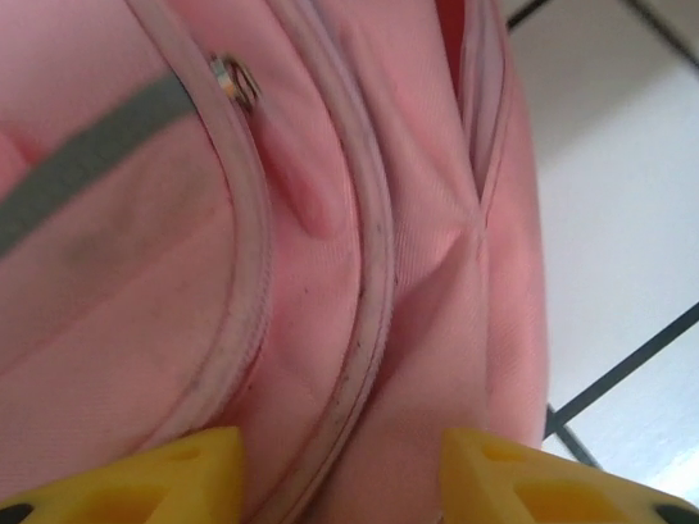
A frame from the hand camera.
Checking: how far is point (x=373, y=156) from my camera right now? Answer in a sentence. The depth of point (x=373, y=156) is 4.1 in.
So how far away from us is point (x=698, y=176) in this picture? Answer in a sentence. Looking through the camera, point (x=698, y=176) is about 5.8 in away.
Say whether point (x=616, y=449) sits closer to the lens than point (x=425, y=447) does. no
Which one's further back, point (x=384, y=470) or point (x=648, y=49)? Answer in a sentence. Between point (x=384, y=470) and point (x=648, y=49), the greater distance from the camera belongs to point (x=648, y=49).
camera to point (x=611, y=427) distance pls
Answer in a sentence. Looking through the camera, point (x=611, y=427) is about 5.6 in away.
